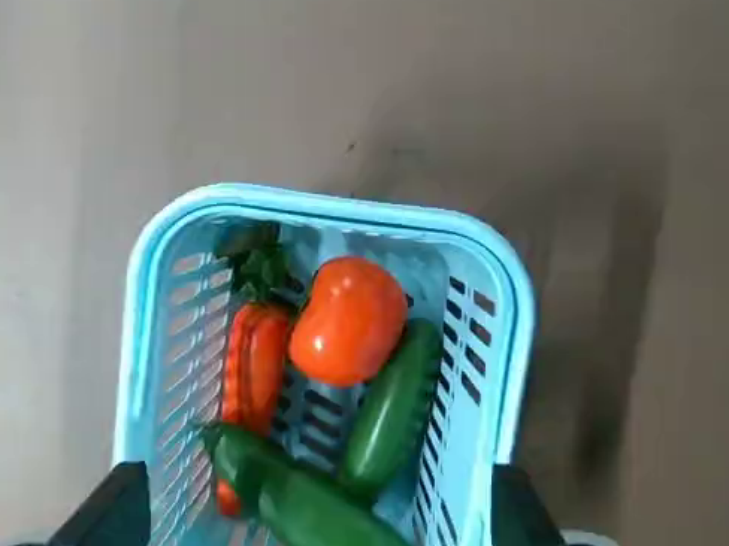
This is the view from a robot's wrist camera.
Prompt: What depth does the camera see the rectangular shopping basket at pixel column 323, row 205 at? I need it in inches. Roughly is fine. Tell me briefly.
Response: That's 11 inches.

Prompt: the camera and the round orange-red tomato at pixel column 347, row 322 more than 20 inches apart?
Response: No

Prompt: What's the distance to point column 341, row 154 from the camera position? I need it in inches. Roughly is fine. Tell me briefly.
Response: Approximately 17 inches.

